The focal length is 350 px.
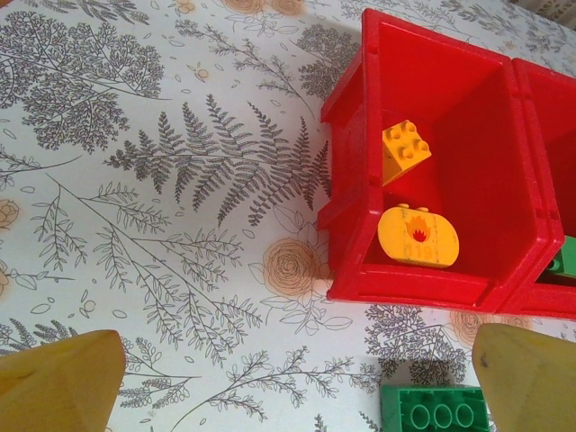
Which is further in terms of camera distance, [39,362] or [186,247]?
[186,247]

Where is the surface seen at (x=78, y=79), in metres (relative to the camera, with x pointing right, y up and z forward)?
(-0.145, 0.093, 0.237)

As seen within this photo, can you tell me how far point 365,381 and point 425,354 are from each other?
0.05m

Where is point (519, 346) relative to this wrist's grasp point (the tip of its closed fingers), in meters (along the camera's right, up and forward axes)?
(0.048, 0.006, -0.018)

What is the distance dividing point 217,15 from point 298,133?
123mm

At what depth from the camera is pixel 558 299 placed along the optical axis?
0.793ft

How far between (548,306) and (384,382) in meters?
0.13

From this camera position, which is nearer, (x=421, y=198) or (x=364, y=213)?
(x=364, y=213)

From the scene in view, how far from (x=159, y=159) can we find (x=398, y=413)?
0.22 meters

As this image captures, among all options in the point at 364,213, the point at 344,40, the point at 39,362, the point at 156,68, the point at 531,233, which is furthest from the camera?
the point at 344,40

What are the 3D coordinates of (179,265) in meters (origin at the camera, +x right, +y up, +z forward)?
(-0.069, -0.031, 0.217)

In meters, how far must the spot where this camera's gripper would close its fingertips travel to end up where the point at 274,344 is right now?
0.13

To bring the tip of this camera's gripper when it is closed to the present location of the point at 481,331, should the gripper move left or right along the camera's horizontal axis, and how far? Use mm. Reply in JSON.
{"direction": "right", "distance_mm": 48}

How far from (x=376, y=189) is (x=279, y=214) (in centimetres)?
8.5

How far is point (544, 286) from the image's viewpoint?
236 mm

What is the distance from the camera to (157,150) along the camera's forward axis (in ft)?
0.78

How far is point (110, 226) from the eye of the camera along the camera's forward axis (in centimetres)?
21.3

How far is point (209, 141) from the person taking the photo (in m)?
0.25

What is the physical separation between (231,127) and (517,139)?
0.643ft

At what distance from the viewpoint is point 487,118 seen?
25.5cm

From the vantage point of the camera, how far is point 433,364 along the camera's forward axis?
24.5cm

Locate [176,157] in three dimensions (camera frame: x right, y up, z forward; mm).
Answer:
(-78, 40, 239)

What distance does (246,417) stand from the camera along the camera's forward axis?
201 mm

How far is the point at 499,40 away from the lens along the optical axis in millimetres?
395

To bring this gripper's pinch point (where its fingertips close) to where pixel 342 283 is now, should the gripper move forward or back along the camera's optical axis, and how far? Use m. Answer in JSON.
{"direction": "forward", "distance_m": 0.107}

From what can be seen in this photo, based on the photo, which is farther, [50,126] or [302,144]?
[302,144]

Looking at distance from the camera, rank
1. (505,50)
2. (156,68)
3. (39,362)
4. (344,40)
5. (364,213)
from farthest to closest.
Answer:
(505,50), (344,40), (156,68), (364,213), (39,362)
